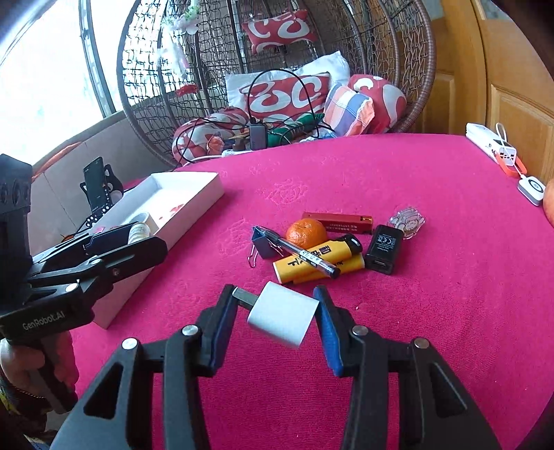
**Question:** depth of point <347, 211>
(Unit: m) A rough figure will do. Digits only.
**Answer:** 0.25

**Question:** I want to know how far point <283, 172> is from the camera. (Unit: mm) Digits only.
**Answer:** 366

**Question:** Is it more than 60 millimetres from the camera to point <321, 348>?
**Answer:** Yes

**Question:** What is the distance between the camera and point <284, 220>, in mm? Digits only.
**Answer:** 269

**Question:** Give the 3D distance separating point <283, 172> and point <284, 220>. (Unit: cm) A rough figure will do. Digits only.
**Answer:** 13

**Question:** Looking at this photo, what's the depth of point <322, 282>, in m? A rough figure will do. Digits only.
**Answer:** 0.19

